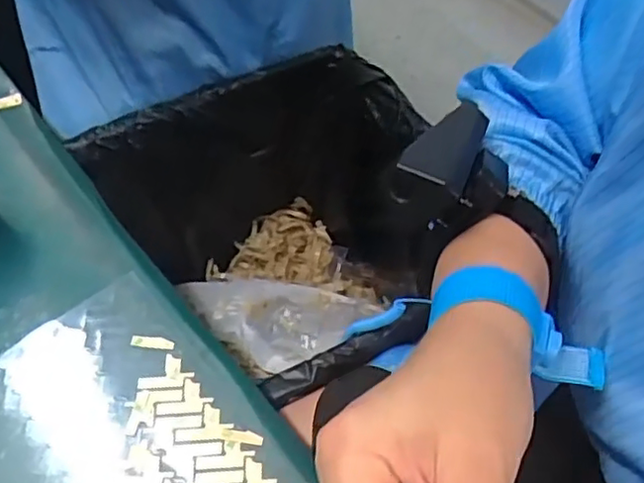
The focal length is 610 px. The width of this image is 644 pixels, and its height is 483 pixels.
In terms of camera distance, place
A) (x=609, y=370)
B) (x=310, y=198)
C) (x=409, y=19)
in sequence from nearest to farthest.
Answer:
(x=609, y=370), (x=310, y=198), (x=409, y=19)

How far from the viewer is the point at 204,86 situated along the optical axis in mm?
634

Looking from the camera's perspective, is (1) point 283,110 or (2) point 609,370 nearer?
(2) point 609,370

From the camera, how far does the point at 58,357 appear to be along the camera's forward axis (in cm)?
31.6

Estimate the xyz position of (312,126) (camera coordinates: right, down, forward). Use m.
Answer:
(-0.010, -0.124, 0.661)

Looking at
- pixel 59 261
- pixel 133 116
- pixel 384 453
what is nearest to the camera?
pixel 384 453

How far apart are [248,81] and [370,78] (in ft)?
0.403

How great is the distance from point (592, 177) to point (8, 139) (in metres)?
0.339

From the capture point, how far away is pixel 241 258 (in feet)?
2.714

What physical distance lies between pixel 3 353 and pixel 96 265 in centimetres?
6.2

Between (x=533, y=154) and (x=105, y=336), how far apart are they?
23.4 cm

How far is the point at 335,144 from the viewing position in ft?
2.203

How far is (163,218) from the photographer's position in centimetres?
69.2

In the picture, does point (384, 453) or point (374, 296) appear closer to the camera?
point (384, 453)

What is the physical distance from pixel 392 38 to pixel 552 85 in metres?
1.473

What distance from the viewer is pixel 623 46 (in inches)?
10.33

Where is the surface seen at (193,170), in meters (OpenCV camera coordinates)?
(-0.137, -0.076, 0.666)

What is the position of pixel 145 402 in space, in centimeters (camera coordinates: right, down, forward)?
(-8.5, 7.8, 30.3)

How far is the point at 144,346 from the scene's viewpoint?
31.7 centimetres

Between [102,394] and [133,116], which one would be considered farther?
[133,116]

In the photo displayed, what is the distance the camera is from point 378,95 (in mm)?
612

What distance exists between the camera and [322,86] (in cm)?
65.0

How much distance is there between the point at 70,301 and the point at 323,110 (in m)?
0.386
